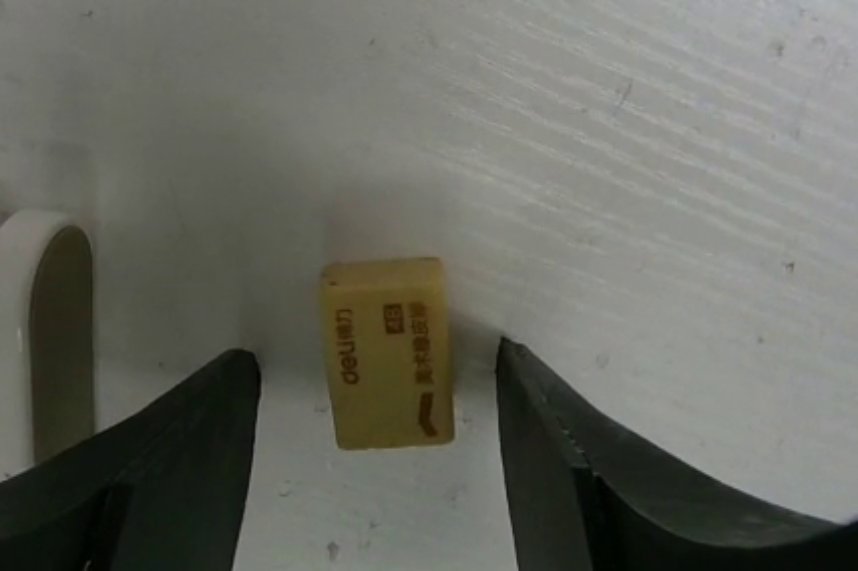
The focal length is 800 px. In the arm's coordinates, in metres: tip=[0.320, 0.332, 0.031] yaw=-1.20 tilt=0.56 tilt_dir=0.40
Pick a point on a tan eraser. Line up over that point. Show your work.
Tan eraser: pixel (388, 364)
Spot straight below the gripper: (376, 363)
Error right in the picture ≈ 0.003 m
Error up in the picture ≈ 0.005 m
Picture right, in the arm's axes = (cos(yaw), sin(yaw)) = (cos(-1.20), sin(-1.20)) = (0.362, -0.932)
Picture up, in the arm's axes = (-sin(yaw), cos(yaw)) = (0.932, 0.362)
Move = error right · picture right + error up · picture up = 0.003 · (0.362, -0.932) + 0.005 · (0.932, 0.362) = (0.006, -0.001) m
Goal = tip + move = (0.320, 0.332) + (0.006, -0.001) = (0.326, 0.331) m
Length of the move = √(0.006² + (-0.001)²) = 0.006 m
Lined up to begin with (within 0.02 m)? 0.006 < 0.02, so yes
